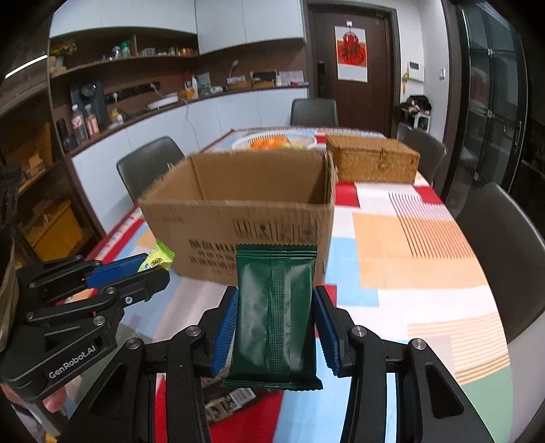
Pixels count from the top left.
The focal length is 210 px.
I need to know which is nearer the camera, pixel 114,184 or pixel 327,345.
Pixel 327,345.

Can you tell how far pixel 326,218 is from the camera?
18.0cm.

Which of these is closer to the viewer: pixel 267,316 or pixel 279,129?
Pixel 267,316.

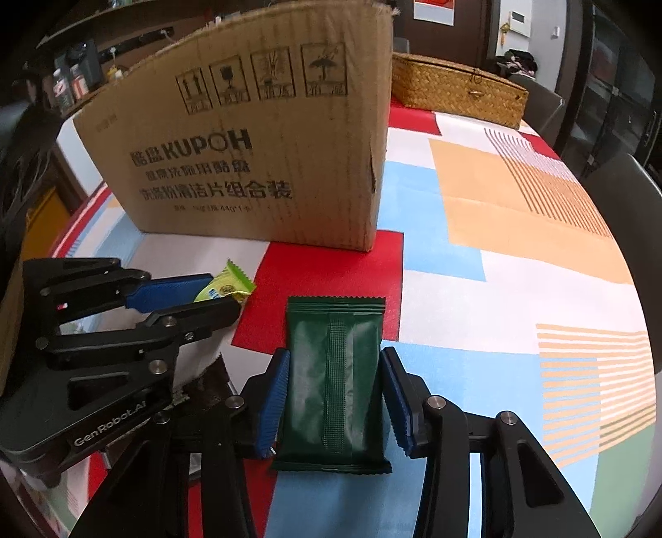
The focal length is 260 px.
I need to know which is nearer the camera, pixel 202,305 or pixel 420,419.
Pixel 420,419.

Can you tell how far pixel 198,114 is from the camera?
9.2cm.

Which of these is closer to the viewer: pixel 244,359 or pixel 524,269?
Pixel 244,359.

